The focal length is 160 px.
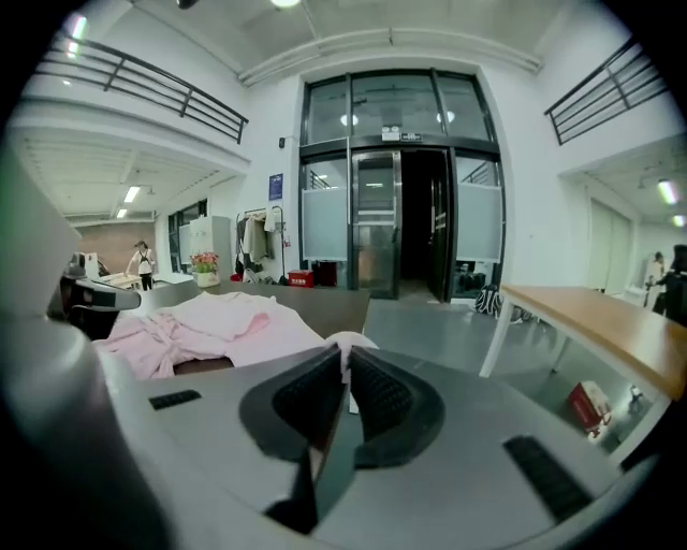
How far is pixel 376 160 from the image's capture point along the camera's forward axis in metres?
2.303

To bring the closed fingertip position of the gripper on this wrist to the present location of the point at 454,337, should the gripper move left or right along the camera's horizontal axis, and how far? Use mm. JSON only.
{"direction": "right", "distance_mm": 1193}

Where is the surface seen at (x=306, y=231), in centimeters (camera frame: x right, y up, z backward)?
(-71.1, 68.6, -286.4)

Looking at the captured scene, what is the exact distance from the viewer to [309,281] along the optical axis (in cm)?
235.3

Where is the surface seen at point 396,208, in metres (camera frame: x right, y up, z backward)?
(0.783, 0.922, -2.337)

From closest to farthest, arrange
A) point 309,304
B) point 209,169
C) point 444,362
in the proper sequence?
point 309,304, point 444,362, point 209,169

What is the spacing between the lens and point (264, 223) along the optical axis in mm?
2367

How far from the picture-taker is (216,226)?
2.588 m

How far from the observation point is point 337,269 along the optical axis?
2892 millimetres

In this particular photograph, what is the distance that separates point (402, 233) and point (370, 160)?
1.297 meters

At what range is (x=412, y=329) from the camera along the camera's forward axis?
174.8 cm

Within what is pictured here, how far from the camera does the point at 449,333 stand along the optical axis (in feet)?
5.201

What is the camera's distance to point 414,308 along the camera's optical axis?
2256 millimetres

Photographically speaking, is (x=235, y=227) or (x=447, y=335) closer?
(x=447, y=335)

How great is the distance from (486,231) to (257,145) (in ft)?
14.293

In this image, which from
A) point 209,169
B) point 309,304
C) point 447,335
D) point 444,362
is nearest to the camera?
point 309,304

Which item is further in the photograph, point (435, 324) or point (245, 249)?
point (245, 249)

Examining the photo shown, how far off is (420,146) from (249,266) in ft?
11.268

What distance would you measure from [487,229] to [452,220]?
674 mm

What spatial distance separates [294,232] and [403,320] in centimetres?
220.0

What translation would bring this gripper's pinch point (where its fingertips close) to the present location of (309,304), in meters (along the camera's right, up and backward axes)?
(-0.120, -0.072, -0.451)

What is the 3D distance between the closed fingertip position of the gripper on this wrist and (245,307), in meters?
0.519

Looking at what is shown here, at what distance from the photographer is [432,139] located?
1940 millimetres

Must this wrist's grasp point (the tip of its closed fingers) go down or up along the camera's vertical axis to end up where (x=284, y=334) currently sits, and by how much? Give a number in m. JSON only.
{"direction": "down", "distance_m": 0.100}

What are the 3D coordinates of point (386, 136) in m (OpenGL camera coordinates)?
(0.650, 2.073, -2.086)

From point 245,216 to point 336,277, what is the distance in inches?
76.86

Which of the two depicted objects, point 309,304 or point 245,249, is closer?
point 309,304
